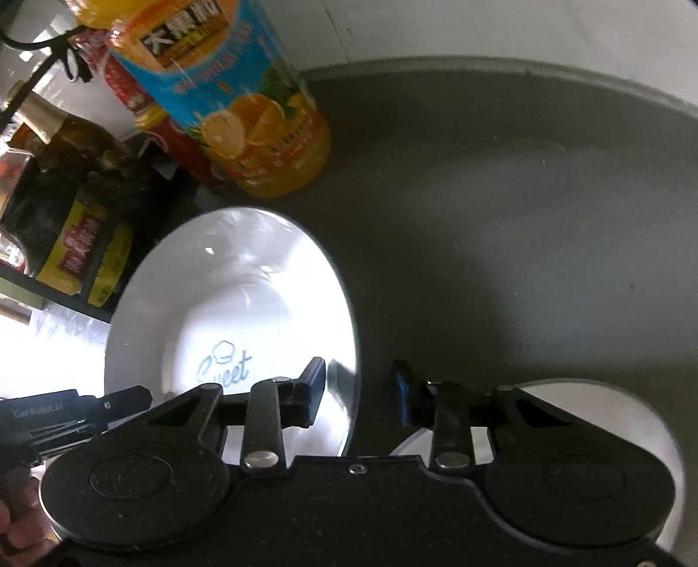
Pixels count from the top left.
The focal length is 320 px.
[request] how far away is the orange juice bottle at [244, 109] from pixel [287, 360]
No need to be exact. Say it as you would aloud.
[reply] fourteen centimetres
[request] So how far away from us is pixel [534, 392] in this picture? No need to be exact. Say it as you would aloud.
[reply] eleven centimetres
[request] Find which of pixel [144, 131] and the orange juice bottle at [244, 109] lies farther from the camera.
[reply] pixel [144, 131]
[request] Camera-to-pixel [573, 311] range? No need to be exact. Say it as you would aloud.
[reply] fifteen centimetres
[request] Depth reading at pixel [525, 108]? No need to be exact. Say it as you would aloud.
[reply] seventeen centimetres
